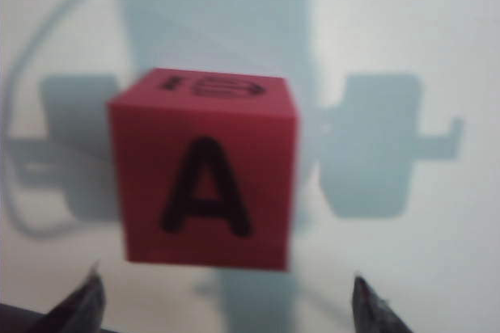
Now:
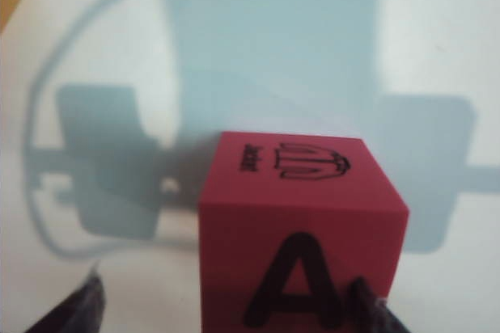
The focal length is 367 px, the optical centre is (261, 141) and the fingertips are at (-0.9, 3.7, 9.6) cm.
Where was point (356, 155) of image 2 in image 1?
[272, 86]
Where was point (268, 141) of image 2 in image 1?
[194, 75]
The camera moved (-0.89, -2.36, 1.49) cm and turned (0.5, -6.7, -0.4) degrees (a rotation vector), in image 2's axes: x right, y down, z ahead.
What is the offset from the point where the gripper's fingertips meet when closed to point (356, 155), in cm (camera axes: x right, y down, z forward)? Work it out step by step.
Same point in image 1: (272, 86)
Lens distortion: small
Corrected for the turn = (272, 86) rotated by (-0.5, 6.7, 0.4) degrees = (316, 89)
Parallax in y = 89 - 155 = -66 px
Pixels from centre = 89 - 141 = -52 px
Depth = (focal length * move down - pixels from centre * move ahead) / parallax = (367 * (-2.36) - (-52) * 1.49) / (-66) = (-866.12 - (-77.48)) / (-66) = -788.64 / (-66) = 11.9 cm
Right of the camera = (x - centre x) * depth / focal length = (356 - 261) * 11.9 / 367 = 3.1 cm
Down from the camera = (y - centre y) * depth / focal length = (155 - 141) * 11.9 / 367 = 0.5 cm
Offset = (right, down, depth) - fingertips = (3.1, 0.5, 11.9) - (-0.9, 3.7, 9.6) = (4.0, -3.2, 2.3) cm
Between the fingers? no
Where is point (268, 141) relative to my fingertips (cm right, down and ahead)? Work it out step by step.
Same point in image 1: (194, 75)
Lens distortion: small
Corrected for the turn = (194, 75) rotated by (-0.5, 6.7, 0.4) degrees = (238, 79)
Parallax in y = 79 - 141 = -62 px
Pixels from centre = 79 - 141 = -62 px
Depth = (focal length * move down - pixels from centre * move ahead) / parallax = (367 * (-2.36) - (-62) * 1.49) / (-62) = (-866.12 - (-92.38)) / (-62) = -773.74 / (-62) = 12.5 cm
Right of the camera = (x - centre x) * depth / focal length = (268 - 261) * 12.5 / 367 = 0.2 cm
Down from the camera = (y - centre y) * depth / focal length = (141 - 141) * 12.5 / 367 = 0.0 cm
Offset = (right, down, depth) - fingertips = (0.2, 0.0, 12.5) - (-0.9, 3.7, 9.6) = (1.1, -3.7, 2.9) cm
Between the fingers? no
